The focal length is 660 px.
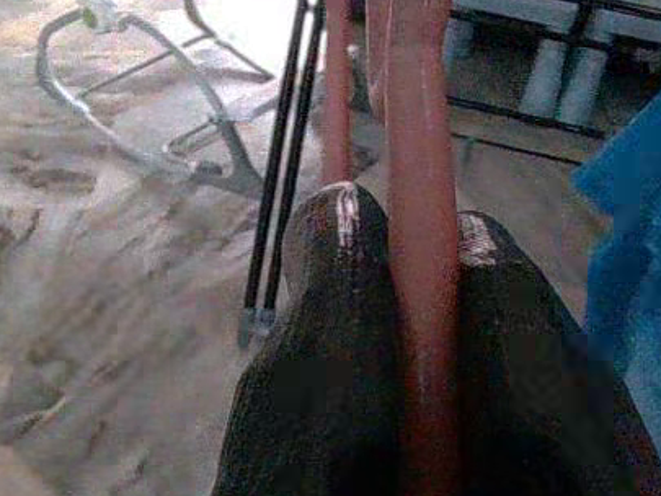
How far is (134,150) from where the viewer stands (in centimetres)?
124.6

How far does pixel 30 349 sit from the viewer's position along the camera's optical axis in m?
0.934

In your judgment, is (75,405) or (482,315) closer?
(482,315)

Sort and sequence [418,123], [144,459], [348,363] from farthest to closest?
[144,459] → [418,123] → [348,363]

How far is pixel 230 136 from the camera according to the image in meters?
1.067

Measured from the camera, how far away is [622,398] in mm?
61

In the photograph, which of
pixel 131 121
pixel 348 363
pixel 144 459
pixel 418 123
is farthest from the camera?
pixel 131 121

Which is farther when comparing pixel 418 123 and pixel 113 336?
pixel 113 336

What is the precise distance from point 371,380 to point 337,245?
0.018 m

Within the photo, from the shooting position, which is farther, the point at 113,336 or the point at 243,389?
the point at 113,336

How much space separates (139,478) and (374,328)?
831mm

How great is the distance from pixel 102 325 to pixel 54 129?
516 mm

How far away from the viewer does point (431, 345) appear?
68mm

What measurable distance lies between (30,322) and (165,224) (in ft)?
0.874

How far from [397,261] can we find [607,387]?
0.081 feet

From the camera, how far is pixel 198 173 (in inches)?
46.83

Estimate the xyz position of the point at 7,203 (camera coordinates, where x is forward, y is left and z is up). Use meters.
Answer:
(1.140, 0.546, 0.077)

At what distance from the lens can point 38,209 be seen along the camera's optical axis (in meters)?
1.135

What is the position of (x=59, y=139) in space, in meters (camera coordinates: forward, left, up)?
(1.278, 0.516, 0.208)

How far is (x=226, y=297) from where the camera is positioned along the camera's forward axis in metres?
1.023

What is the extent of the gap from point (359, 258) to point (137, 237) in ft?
3.546

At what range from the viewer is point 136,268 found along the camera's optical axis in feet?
3.453

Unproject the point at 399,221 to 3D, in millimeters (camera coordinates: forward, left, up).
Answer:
(76, -8, 3)
